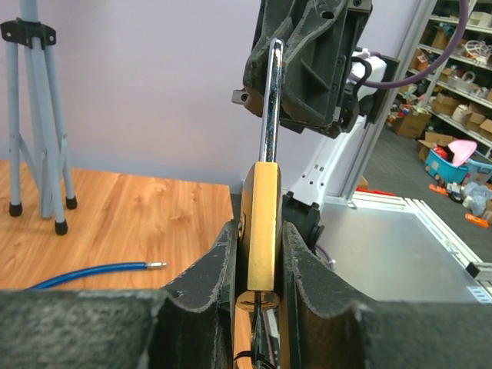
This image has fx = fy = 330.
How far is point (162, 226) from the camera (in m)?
0.656
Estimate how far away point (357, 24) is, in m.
0.235
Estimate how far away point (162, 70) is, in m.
0.701
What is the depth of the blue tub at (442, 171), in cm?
353.3
